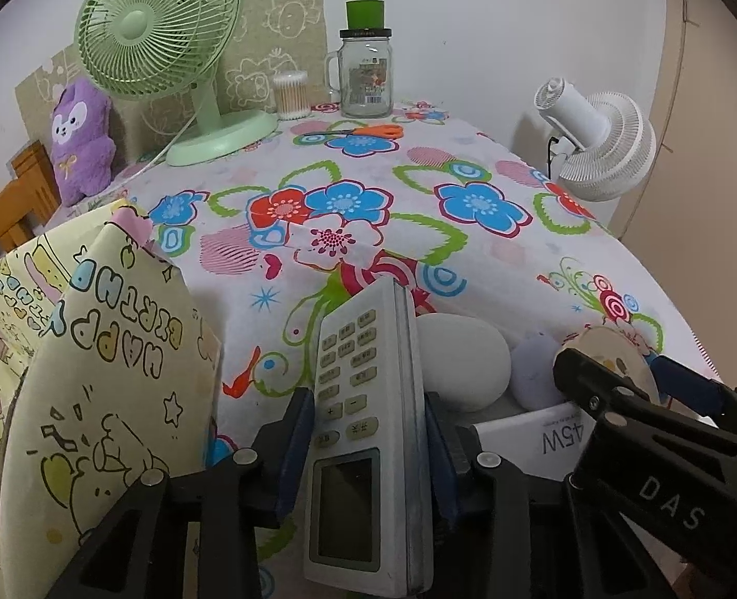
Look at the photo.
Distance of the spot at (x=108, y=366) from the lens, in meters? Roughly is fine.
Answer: It's 0.07 m away.
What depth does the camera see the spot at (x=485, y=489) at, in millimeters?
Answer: Depth: 64 mm.
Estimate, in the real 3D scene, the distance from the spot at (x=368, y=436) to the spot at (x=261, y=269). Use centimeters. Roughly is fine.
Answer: roughly 14 cm
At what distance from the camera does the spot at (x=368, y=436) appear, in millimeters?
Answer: Roughly 97 mm.
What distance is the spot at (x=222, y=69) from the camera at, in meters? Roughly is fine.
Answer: Approximately 0.39 m.
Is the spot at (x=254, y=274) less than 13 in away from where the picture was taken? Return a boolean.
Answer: true
